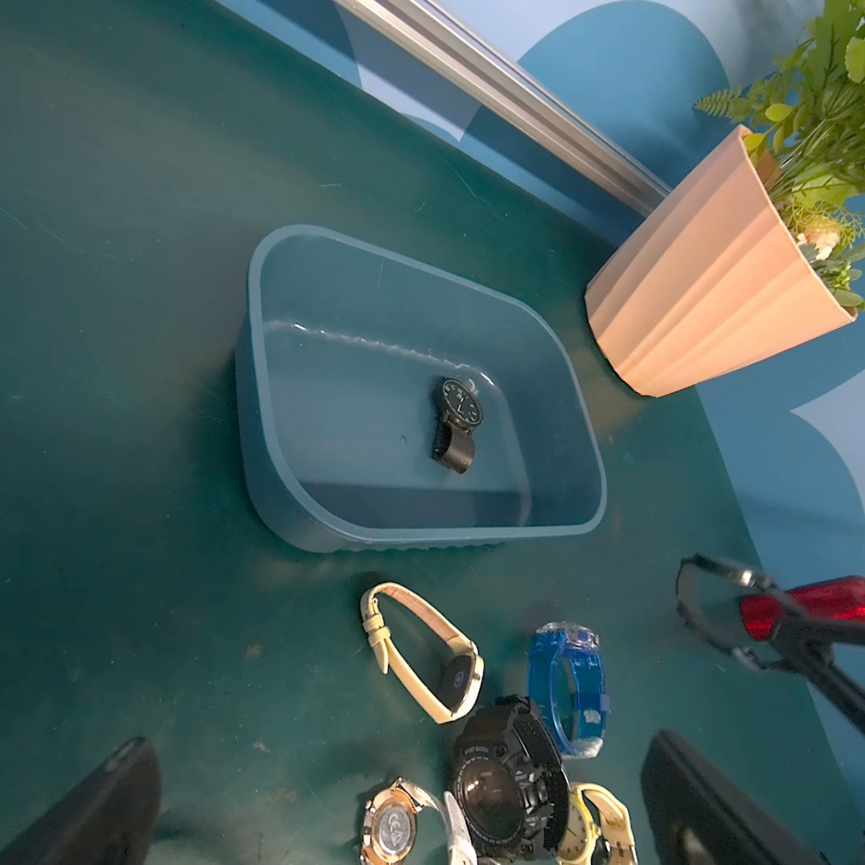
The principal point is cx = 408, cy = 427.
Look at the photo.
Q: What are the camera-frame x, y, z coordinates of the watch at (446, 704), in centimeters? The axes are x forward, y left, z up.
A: (25.9, -2.3, -12.6)
